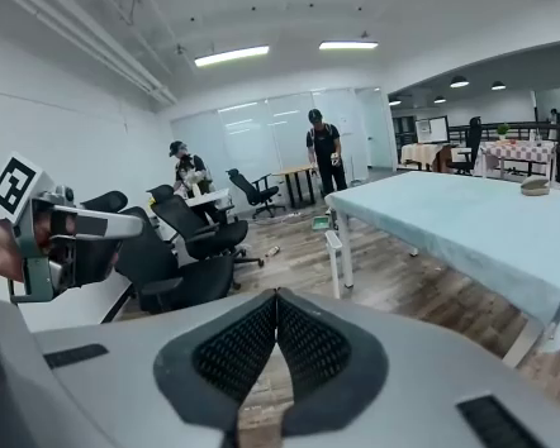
Less than 1 m between the lens and point (265, 57)? Return a boolean.
Answer:
False
Who's farther from the camera here, point (120, 105) or point (430, 314)?
Answer:
Point (120, 105)
Is point (278, 63) or point (392, 165) the nearer one?
Answer:
Point (278, 63)
Who is nearer to the camera, point (160, 179) or point (270, 104)?
Answer:
Point (160, 179)
What's the distance between point (160, 179) and point (120, 105)?
Answer:
1.42 m
How far apart are point (265, 57) and point (270, 104) in real space, point to point?
Answer:
1.09 m
how far point (430, 314) from point (392, 165)
Answer:
4.71 m
